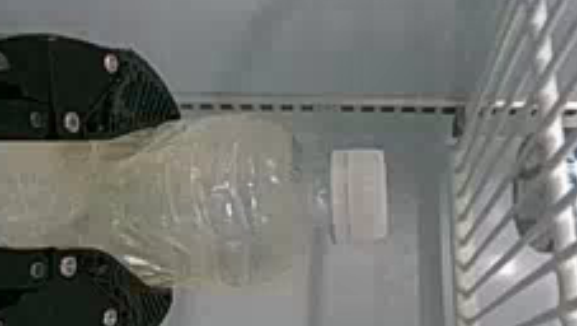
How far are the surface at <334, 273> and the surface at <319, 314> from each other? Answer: 3cm
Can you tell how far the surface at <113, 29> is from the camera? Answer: 33cm
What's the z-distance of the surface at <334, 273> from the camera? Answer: 38cm
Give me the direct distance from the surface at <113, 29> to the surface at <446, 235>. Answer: 25cm
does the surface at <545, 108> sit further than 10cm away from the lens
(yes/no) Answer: Yes
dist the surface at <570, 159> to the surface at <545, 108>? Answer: 2cm
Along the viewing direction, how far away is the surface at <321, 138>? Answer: 42cm
